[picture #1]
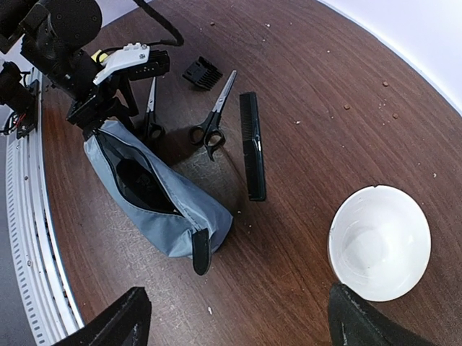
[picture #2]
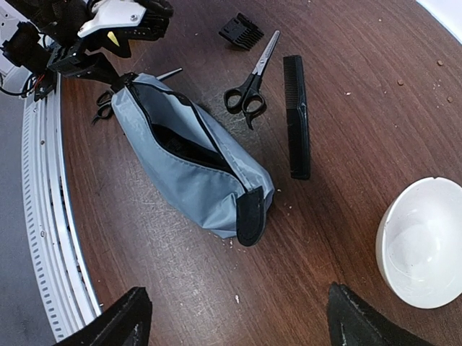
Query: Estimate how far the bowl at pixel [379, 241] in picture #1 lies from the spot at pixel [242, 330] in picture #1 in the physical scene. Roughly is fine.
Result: 19cm
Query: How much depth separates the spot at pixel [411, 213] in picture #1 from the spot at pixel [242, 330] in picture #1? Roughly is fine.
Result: 3cm
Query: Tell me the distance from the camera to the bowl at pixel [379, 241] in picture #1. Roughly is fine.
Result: 25cm
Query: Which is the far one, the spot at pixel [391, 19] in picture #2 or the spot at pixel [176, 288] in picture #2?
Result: the spot at pixel [391, 19] in picture #2
